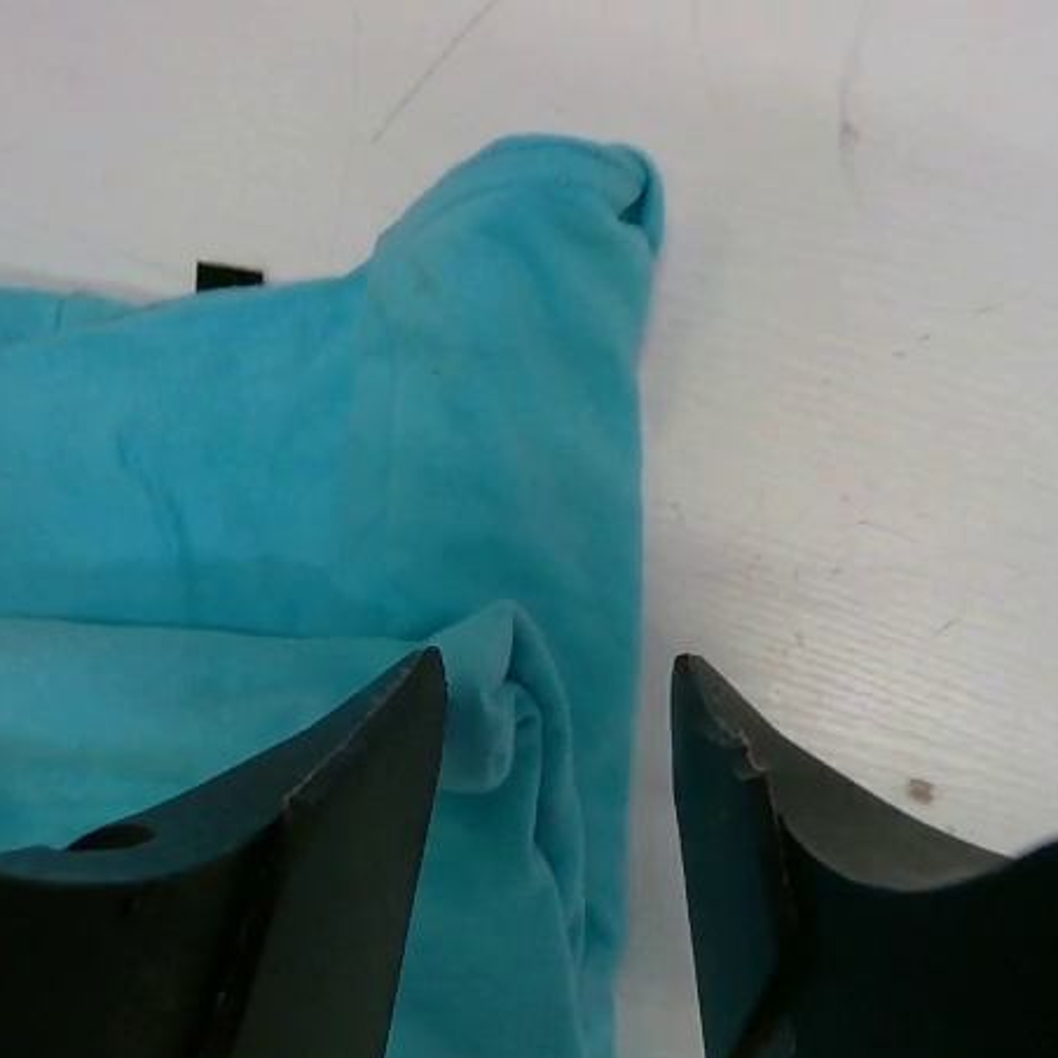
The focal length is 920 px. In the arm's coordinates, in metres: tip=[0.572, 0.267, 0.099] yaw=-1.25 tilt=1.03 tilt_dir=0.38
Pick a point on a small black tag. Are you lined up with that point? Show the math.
Small black tag: pixel (214, 275)
Spot straight below the gripper: (584, 684)
Offset right in the picture ≈ -0.099 m
Offset up in the picture ≈ 0.105 m
Picture right, in the arm's axes = (cos(yaw), sin(yaw)) = (cos(-1.25), sin(-1.25)) = (0.315, -0.949)
Picture up, in the arm's axes = (-sin(yaw), cos(yaw)) = (0.949, 0.315)
Move = offset right × picture right + offset up × picture up = -0.099 × (0.315, -0.949) + 0.105 × (0.949, 0.315) = (0.068, 0.127) m
Goal = tip + move = (0.572, 0.267) + (0.068, 0.127) = (0.640, 0.394) m
Distance to move = √(0.068² + 0.127²) = 0.144 m
Lined up (within 0.02 m)? 0.144 ≥ 0.02, so no
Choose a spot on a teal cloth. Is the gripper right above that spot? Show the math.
Teal cloth: pixel (148, 532)
Spot straight below the gripper: (584, 684)
Offset right in the picture ≈ -0.103 m
Offset up in the picture ≈ 0.034 m
Picture right, in the arm's axes = (cos(yaw), sin(yaw)) = (cos(-1.25), sin(-1.25)) = (0.315, -0.949)
Picture up, in the arm's axes = (-sin(yaw), cos(yaw)) = (0.949, 0.315)
Move = offset right × picture right + offset up × picture up = -0.103 × (0.315, -0.949) + 0.034 × (0.949, 0.315) = (0.000, 0.108) m
Goal = tip + move = (0.572, 0.267) + (0.000, 0.108) = (0.572, 0.375) m
Distance to move = √(0.000² + 0.108²) = 0.108 m
Lined up (within 0.02 m)? 0.108 ≥ 0.02, so no
